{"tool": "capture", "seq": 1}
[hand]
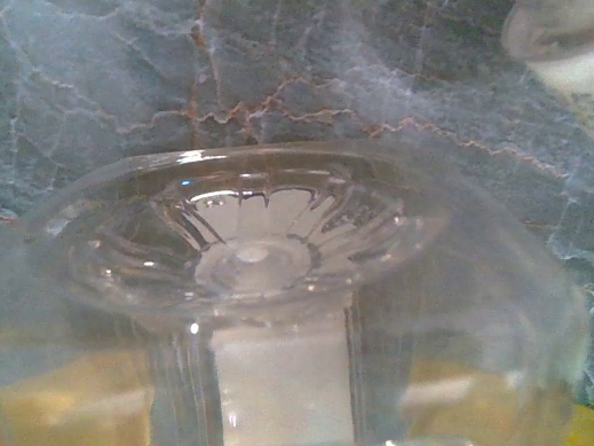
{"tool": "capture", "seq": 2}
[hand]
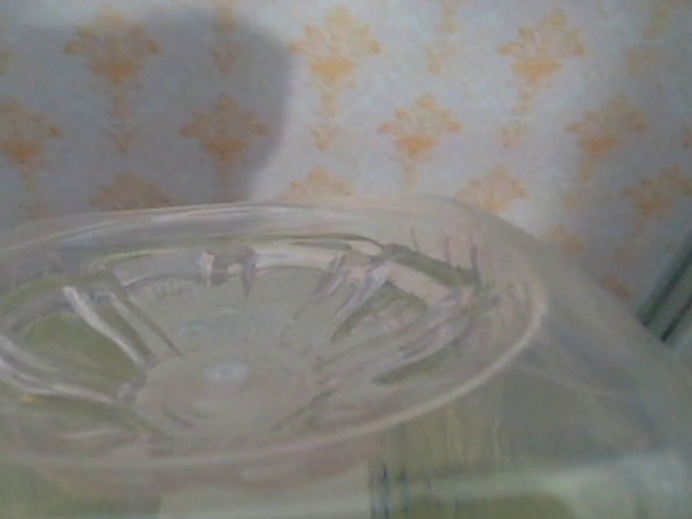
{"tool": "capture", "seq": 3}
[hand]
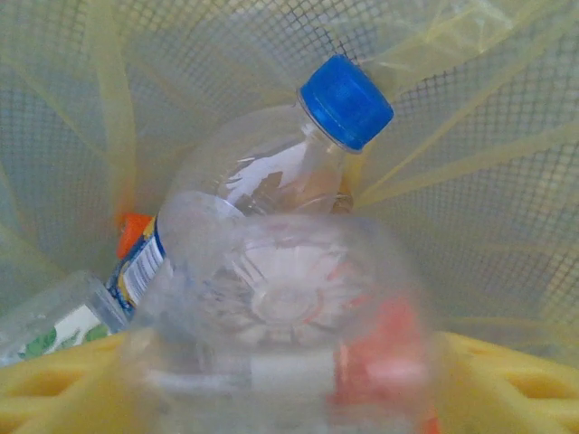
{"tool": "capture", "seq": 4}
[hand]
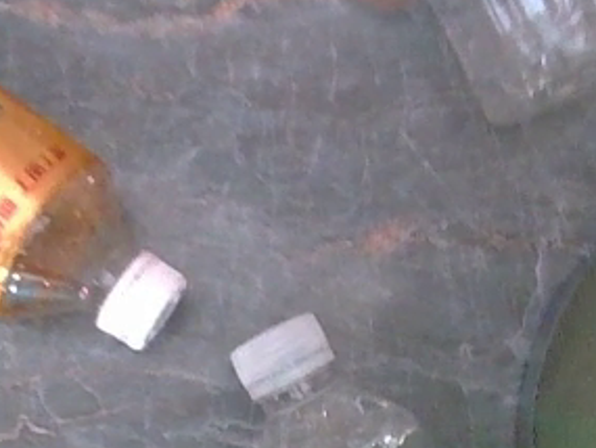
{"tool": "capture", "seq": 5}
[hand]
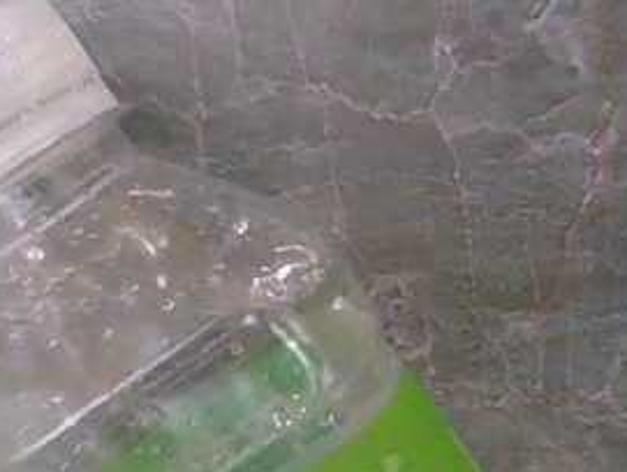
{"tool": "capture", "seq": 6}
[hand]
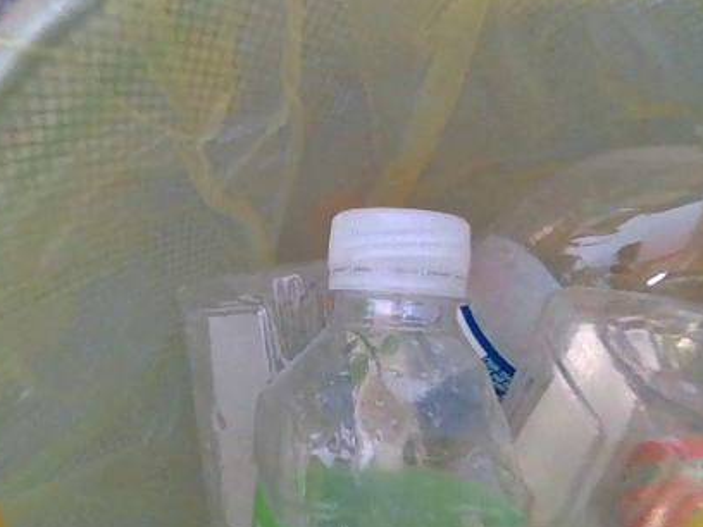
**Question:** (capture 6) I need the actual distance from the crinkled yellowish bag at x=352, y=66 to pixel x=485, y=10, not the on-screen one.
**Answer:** ~34 millimetres

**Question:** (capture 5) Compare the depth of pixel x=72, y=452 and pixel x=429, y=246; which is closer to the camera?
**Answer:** The nearer one is pixel x=72, y=452.

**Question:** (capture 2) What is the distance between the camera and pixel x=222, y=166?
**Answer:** Pixel x=222, y=166 sits about 513 millimetres away.

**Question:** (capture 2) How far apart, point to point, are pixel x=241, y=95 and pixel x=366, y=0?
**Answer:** About 101 millimetres, straight-line.

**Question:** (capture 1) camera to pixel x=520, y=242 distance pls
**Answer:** Its depth is about 94 millimetres.

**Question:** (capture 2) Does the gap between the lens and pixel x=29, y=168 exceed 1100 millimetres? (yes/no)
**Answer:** no

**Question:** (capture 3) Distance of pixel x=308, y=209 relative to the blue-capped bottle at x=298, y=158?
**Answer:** The distance is about 18 millimetres.

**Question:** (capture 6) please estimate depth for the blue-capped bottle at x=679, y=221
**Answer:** Around 164 millimetres.

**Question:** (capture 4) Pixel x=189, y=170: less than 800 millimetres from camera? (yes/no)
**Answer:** yes

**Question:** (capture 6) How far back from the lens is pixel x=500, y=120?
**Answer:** Looks like 198 millimetres.

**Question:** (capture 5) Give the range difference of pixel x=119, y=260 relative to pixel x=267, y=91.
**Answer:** Close to -40 millimetres.

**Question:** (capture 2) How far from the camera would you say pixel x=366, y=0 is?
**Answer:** It's 446 millimetres away.

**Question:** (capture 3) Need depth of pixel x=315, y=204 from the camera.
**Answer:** It's about 124 millimetres away.

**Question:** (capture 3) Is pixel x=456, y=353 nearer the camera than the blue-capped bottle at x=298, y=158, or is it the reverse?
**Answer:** Going with pixel x=456, y=353.

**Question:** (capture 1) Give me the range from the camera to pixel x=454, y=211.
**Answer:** I'd estimate 91 millimetres.

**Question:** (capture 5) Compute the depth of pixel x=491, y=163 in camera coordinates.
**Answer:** The camera is 161 millimetres from pixel x=491, y=163.

